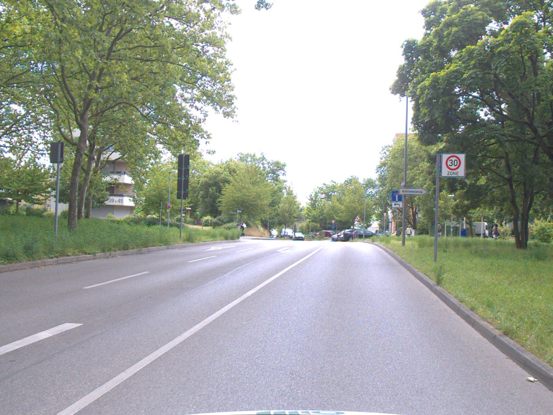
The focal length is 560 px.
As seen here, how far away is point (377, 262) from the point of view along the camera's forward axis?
17733 mm

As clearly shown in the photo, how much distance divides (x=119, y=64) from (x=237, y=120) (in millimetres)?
11111

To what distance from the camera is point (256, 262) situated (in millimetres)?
16838

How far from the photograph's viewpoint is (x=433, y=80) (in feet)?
56.7

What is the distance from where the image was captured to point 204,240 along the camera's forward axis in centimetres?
2822

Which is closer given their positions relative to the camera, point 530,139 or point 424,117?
point 424,117

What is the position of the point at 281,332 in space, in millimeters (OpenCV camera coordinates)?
(69, 1530, 7192)

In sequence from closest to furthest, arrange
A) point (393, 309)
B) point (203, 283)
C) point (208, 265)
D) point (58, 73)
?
point (393, 309), point (203, 283), point (208, 265), point (58, 73)

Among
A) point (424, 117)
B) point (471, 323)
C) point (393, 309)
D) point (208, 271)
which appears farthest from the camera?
point (424, 117)

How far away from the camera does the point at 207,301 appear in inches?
365

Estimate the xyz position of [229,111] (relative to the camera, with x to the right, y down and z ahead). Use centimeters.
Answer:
(-201, -390, 2369)

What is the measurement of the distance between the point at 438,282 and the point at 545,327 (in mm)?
4549

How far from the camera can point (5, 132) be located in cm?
3798

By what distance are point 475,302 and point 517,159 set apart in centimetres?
1690

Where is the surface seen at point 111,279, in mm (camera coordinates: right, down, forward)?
(-3527, 1465, 11897)

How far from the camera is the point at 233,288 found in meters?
10.7

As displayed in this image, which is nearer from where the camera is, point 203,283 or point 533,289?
point 533,289

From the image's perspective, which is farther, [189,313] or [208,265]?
[208,265]

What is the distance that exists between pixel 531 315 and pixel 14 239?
12.3 metres

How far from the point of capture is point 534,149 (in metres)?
24.2

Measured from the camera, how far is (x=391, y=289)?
36.8ft

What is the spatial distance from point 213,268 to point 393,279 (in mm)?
4580

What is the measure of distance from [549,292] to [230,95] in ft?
55.1
